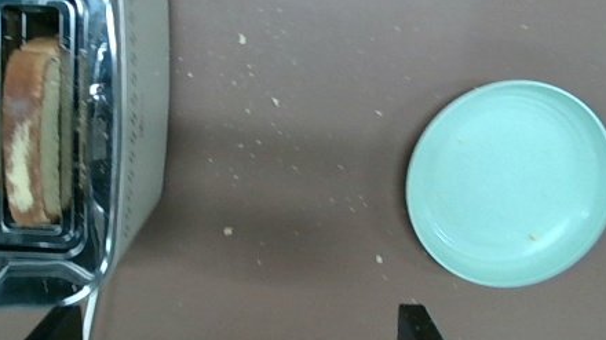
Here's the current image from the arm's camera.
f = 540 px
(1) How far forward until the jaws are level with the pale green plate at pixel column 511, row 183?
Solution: about 34.8 cm
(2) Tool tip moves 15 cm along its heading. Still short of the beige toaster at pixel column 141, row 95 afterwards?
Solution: yes
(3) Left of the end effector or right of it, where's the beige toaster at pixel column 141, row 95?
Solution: left
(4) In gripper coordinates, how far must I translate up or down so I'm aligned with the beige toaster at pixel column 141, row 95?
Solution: 5.7 cm up
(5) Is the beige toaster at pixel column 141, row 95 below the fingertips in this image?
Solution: no
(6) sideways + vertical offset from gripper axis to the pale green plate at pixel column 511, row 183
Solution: 23.7 cm to the right, 3.5 cm down
